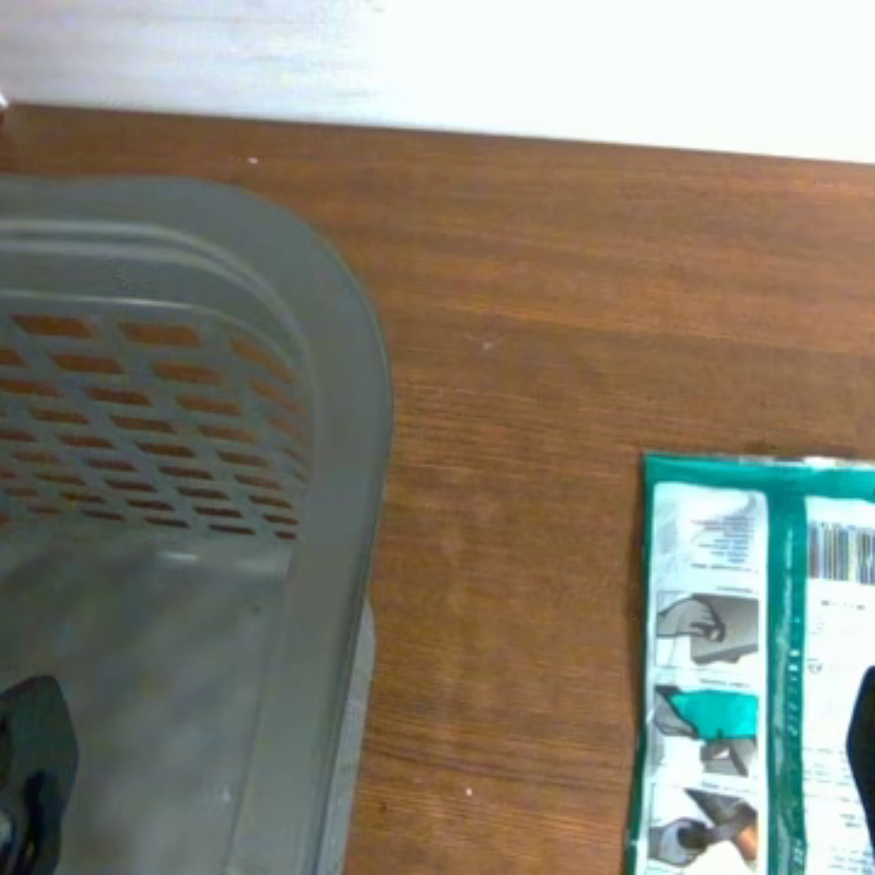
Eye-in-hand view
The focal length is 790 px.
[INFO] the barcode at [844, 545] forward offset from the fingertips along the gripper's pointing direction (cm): 28.0
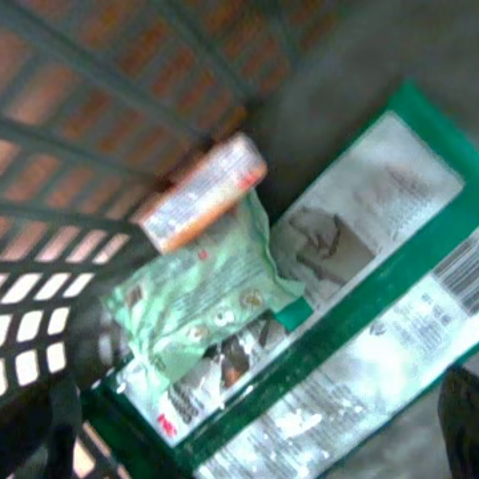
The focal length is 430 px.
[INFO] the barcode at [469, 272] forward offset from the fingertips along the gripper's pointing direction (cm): 13.8
